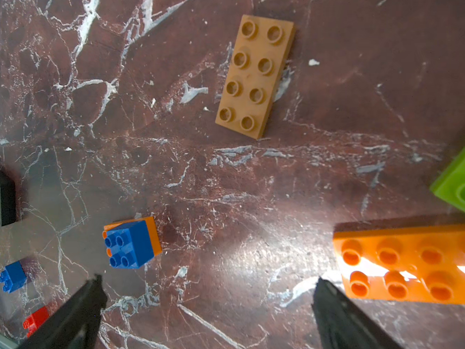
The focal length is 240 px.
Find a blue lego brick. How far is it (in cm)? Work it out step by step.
Position in the image: (129, 241)
Opposite edges: (110, 250), (150, 241)
Apparent size = √((150 - 110)² + (250 - 241)²) = 41 px
Actual size ≈ 3.6 cm
Distance = focal length · actual size / apparent size = 240 · 3.6 / 41 = 21.1 cm
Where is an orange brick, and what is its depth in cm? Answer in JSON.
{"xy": [445, 264], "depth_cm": 11.1}
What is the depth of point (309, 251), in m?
0.150
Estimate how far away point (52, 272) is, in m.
0.337
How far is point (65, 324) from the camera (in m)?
0.072
